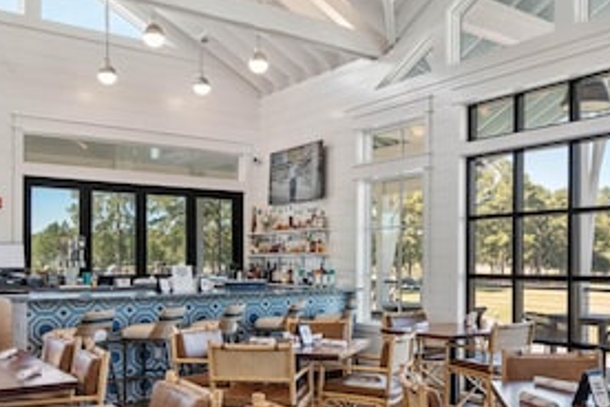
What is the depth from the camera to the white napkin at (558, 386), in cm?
328.6
